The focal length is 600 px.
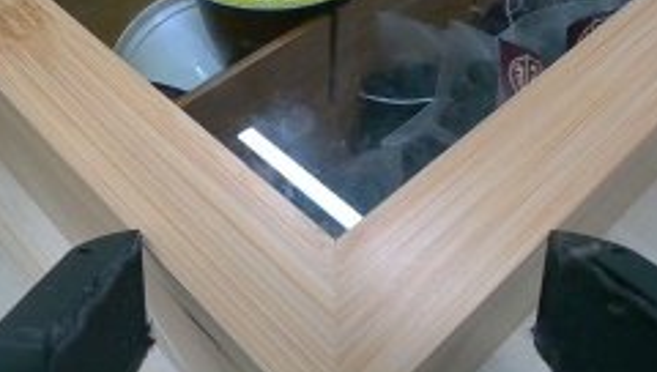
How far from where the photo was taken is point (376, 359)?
8.8 cm

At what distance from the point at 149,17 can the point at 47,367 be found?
14.5 cm

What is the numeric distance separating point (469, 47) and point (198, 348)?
0.317 ft

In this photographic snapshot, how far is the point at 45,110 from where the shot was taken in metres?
0.111

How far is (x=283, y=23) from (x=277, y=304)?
0.087 m

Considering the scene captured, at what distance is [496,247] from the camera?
99 millimetres

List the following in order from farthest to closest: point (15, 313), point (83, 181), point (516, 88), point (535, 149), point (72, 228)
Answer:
point (72, 228), point (516, 88), point (535, 149), point (83, 181), point (15, 313)

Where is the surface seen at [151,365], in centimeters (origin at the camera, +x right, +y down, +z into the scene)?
(-5.3, 5.4, 17.3)

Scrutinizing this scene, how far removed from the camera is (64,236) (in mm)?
199

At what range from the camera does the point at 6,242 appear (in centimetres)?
19.9

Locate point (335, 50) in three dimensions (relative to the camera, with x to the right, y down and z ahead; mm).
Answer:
(2, -37, 167)

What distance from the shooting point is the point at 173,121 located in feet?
0.329

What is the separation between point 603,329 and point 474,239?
0.027m

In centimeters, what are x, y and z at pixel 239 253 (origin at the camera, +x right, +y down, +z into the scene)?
(-1.5, 1.1, 9.8)

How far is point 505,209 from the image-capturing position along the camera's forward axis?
4.14 inches

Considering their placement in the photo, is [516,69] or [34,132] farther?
[516,69]

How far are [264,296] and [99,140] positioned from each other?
3.8cm

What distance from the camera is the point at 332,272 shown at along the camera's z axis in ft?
0.317

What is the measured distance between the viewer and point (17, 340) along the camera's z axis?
0.060 meters

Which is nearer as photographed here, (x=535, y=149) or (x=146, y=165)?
(x=146, y=165)

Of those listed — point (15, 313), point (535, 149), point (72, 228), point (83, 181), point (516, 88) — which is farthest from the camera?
point (72, 228)

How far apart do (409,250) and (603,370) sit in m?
0.034

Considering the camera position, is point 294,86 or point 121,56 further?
point 121,56
